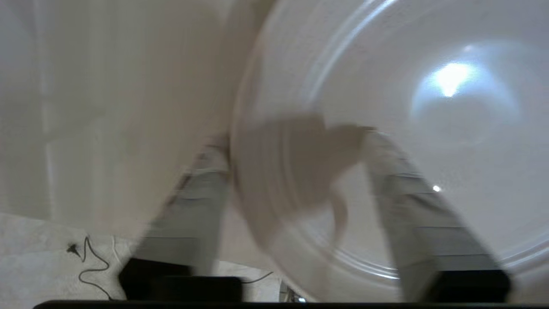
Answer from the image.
[request] Depth estimate for the spot at <25, 297>, please. (in meters)
[reply] Roughly 1.55 metres.
[request] What's the camera depth reading for the spot at <59, 255>, in meters?
[reply] 1.41 metres from the camera.
[request] Roughly how far is the spot at <59, 255> from the spot at <25, 297> in the actual scene, in meters?
[reply] Just about 0.43 metres.
[request] What is the depth value of the spot at <24, 285>, in meters?
[reply] Approximately 1.51 metres.
[request] What's the distance between the spot at <98, 265> and the spot at <36, 230>, in meters?
[reply] Looks like 0.34 metres.
[request] Estimate the real-world distance between the spot at <27, 294> and the spot at <75, 239>. (in meters)
[reply] About 0.57 metres apart.
[request] is the spot at <27, 294> further away than 1.1 metres from cam
[reply] yes
[request] From where this photo was taken, how far away is the spot at <36, 230>, in meters?
[reply] Close to 1.35 metres.
